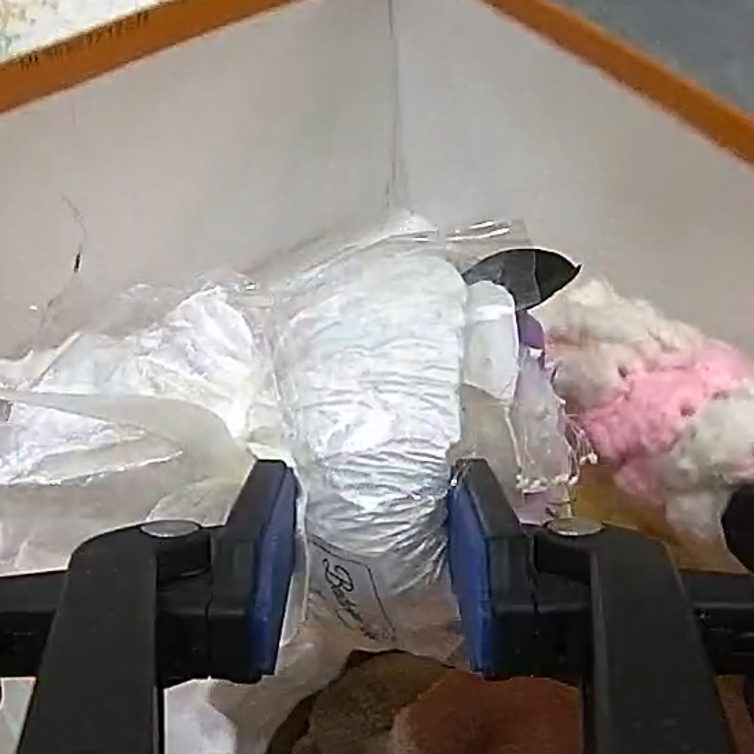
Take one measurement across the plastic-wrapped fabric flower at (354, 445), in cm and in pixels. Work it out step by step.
Physical size ≈ 2.3 cm
Opposite edges: (286, 443), (455, 449)
Size in pixels = √((455 − 286)² + (449 − 443)²) = 169 px
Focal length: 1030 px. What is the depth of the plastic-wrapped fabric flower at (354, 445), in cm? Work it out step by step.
Distance from the camera = focal length × physical size / size in pixels = 1030 × 2.3 / 169 = 14.0 cm
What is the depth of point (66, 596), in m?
0.086
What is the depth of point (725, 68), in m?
1.204
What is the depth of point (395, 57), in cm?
33.5
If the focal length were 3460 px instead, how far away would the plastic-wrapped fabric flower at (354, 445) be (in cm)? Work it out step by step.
Distance from the camera = focal length × physical size / size in pixels = 3460 × 2.3 / 169 = 47.1 cm
